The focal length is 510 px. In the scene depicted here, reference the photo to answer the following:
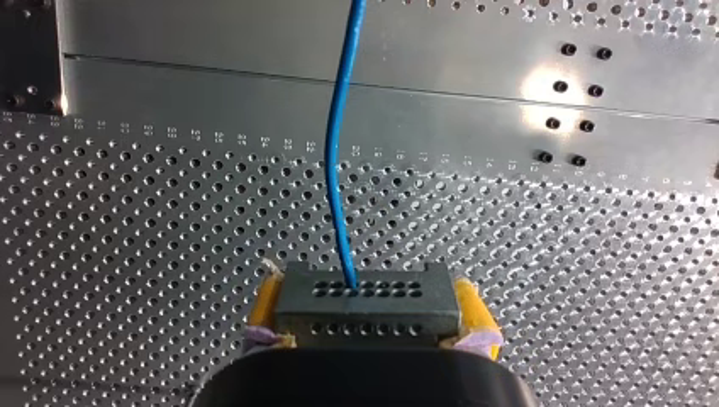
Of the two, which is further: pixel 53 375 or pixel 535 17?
pixel 53 375

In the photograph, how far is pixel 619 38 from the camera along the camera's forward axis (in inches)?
16.58

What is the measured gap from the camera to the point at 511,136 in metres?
0.445

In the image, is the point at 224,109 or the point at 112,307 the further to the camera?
the point at 112,307

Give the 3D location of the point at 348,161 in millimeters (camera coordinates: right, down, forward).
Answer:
(-12, -50, 452)

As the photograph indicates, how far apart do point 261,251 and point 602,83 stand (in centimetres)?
33.3

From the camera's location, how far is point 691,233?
475 millimetres

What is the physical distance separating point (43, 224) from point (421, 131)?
0.352 metres

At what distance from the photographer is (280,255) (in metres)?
0.480

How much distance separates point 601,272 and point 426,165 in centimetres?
19.9

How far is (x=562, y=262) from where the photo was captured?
19.02 inches

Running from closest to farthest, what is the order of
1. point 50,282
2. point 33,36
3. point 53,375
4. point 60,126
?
1. point 33,36
2. point 60,126
3. point 50,282
4. point 53,375

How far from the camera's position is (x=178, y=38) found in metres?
0.419

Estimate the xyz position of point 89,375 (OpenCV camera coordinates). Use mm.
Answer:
(-275, 159, 517)

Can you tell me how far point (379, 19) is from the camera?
1.363 ft

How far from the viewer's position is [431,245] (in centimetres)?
47.9

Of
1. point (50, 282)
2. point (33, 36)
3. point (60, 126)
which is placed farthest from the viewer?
point (50, 282)

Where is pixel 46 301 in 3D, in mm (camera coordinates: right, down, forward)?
(-301, 80, 490)

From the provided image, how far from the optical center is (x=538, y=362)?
0.516 meters

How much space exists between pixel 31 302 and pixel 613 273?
1.823 feet

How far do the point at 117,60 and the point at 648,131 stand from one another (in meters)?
0.455

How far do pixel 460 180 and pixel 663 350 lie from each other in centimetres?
27.6

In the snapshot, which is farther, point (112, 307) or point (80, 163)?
point (112, 307)
